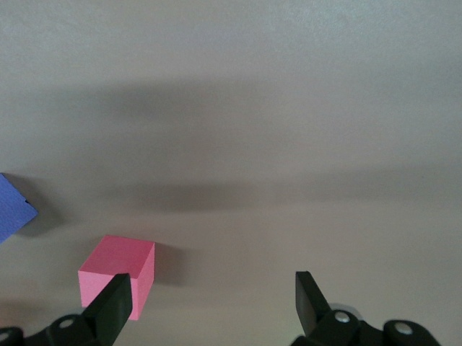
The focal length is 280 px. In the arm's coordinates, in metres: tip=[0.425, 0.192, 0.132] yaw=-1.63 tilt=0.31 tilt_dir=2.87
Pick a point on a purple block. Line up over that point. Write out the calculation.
Purple block: at (16, 212)
Spot straight below the gripper: (229, 180)
Error right in the picture ≈ -0.226 m
Error up in the picture ≈ -0.033 m
Picture right, in the arm's axes = (cos(yaw), sin(yaw)) = (cos(-1.63), sin(-1.63)) = (-0.059, -0.998)
Picture up, in the arm's axes = (-sin(yaw), cos(yaw)) = (0.998, -0.059)
Move = error right * picture right + error up * picture up = -0.226 * (-0.059, -0.998) + (-0.033) * (0.998, -0.059) = (-0.020, 0.227) m
Goal = tip + move = (0.425, 0.192) + (-0.020, 0.227) = (0.405, 0.419) m
Distance to move = sqrt((-0.020)^2 + 0.227^2) = 0.228 m
Lined up already (within 0.02 m)? 0.228 >= 0.02, so no
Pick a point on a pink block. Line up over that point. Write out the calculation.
Pink block: at (118, 255)
Spot straight below the gripper: (229, 180)
Error right in the picture ≈ -0.120 m
Error up in the picture ≈ -0.080 m
Picture right, in the arm's axes = (cos(yaw), sin(yaw)) = (cos(-1.63), sin(-1.63)) = (-0.059, -0.998)
Picture up, in the arm's axes = (-sin(yaw), cos(yaw)) = (0.998, -0.059)
Move = error right * picture right + error up * picture up = -0.120 * (-0.059, -0.998) + (-0.080) * (0.998, -0.059) = (-0.073, 0.124) m
Goal = tip + move = (0.425, 0.192) + (-0.073, 0.124) = (0.352, 0.316) m
Distance to move = sqrt((-0.073)^2 + 0.124^2) = 0.144 m
Lined up already (within 0.02 m)? 0.144 >= 0.02, so no
